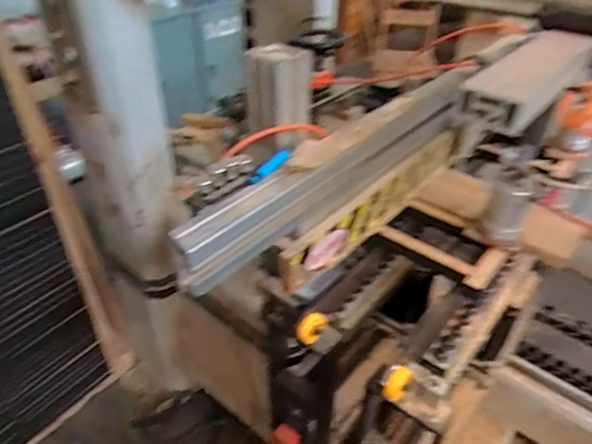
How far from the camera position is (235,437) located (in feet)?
5.511

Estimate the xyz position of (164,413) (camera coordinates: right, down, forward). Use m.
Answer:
(-0.521, 0.758, 1.814)

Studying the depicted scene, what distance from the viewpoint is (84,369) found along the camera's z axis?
3.193 feet

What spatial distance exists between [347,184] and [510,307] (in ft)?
1.633

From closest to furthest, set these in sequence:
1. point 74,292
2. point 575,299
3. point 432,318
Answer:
1. point 74,292
2. point 432,318
3. point 575,299

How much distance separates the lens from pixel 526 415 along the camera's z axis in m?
1.557

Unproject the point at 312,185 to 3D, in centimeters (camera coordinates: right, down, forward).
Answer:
(2.2, -5.0, 63.1)

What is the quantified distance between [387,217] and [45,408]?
0.793 meters

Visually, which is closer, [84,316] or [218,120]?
[84,316]

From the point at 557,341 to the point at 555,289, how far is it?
1.175 ft

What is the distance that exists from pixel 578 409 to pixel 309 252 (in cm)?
126.4

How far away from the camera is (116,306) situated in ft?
5.621

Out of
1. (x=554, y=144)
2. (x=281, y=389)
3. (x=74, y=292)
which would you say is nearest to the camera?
(x=74, y=292)

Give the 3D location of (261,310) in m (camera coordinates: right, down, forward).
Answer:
(-0.072, 0.184, 0.947)

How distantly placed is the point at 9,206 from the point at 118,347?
47.4 centimetres

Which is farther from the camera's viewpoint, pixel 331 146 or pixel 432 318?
pixel 432 318

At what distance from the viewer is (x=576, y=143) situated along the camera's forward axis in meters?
1.114

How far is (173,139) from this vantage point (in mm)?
1407

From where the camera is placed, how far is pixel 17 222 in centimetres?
71.2

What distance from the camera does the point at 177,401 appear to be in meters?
1.836

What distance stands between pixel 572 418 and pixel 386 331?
28.42 inches

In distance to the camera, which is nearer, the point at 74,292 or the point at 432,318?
the point at 74,292

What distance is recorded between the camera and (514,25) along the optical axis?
44.42 inches
